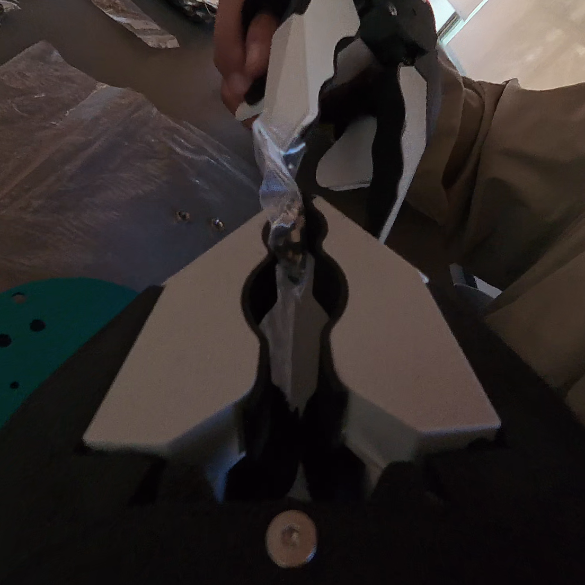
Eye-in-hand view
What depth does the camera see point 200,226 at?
21.8 cm
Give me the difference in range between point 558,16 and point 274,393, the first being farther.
259.3 cm
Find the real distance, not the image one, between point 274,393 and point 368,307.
11.1 cm
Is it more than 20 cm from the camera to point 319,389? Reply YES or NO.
NO
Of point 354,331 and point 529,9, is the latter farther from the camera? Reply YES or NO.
YES
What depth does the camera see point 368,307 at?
9.0 cm
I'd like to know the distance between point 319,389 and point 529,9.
418.4 cm
